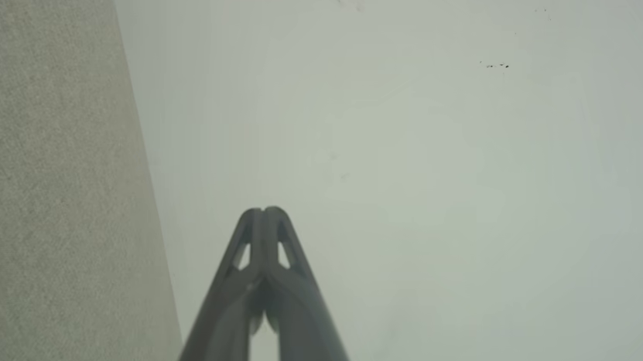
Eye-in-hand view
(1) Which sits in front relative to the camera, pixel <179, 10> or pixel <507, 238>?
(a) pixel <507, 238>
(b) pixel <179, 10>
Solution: b
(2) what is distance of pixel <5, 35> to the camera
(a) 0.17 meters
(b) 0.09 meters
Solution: a
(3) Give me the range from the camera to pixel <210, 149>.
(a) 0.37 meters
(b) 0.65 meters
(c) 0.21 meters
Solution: b
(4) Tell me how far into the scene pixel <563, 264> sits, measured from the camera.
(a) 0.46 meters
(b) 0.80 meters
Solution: b
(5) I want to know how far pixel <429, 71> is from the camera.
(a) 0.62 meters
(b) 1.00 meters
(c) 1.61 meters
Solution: a
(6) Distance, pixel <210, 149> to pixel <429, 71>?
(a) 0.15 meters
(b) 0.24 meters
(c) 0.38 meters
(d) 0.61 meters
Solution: c
